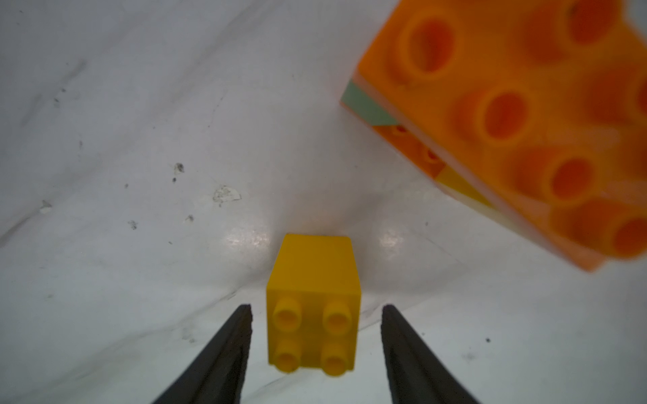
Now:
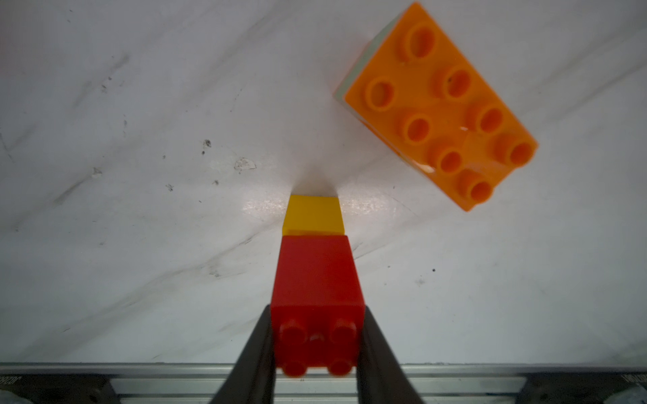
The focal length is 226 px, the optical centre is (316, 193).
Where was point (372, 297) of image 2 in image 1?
hidden
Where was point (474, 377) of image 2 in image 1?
out of view
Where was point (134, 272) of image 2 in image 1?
[88, 333]
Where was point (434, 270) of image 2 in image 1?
[488, 339]
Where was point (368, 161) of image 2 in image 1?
[391, 188]
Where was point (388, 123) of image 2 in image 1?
[441, 106]
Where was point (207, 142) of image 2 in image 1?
[180, 167]
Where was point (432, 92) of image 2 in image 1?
[531, 40]
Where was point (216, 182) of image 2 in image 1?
[191, 217]
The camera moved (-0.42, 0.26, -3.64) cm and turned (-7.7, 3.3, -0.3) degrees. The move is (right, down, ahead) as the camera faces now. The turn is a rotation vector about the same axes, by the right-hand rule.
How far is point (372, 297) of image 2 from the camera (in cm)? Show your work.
Same point in image 1: hidden, so can't triangulate
Depth by eye ≈ 18.0 cm
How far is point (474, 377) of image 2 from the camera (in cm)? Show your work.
Same point in image 1: out of view, so can't triangulate
Depth by eye ≈ 21.9 cm
